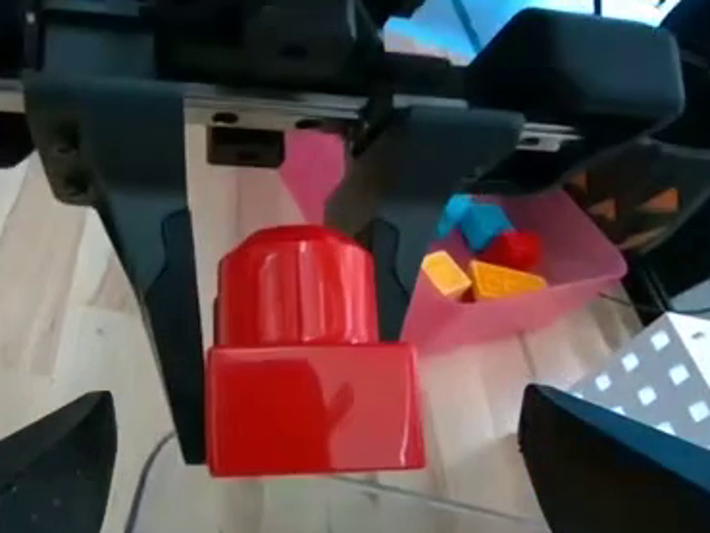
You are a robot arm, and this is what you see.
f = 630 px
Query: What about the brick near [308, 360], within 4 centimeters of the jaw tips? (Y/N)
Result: Y.
